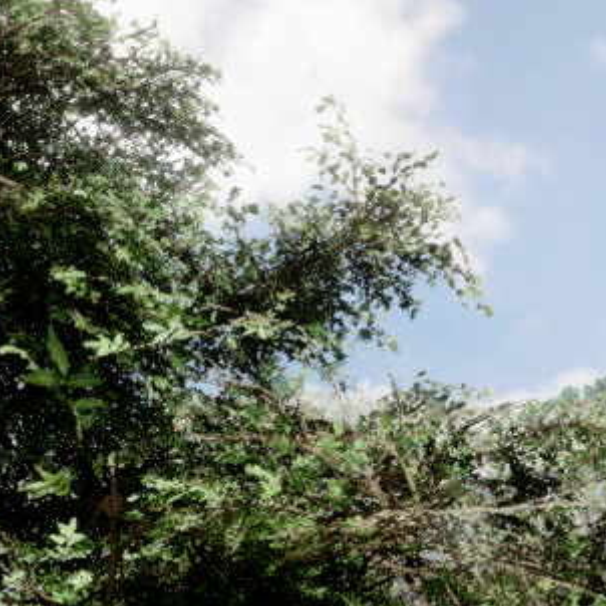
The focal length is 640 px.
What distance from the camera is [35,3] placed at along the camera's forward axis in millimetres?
3353

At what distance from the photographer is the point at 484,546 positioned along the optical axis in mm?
2839

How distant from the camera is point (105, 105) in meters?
6.70

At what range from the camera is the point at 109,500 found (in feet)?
4.69

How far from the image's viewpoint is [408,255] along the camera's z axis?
6.77 m

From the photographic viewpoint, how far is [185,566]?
2.37 m

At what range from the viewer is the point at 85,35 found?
10.9 feet

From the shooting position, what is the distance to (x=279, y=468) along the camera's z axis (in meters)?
5.10
